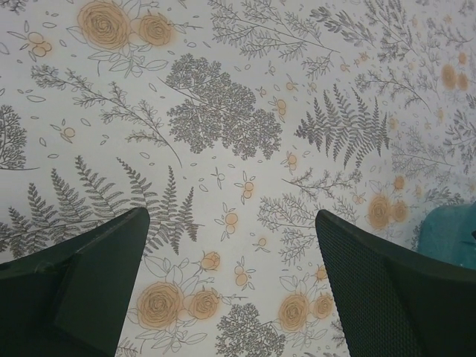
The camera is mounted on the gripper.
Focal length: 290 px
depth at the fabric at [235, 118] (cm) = 28.5
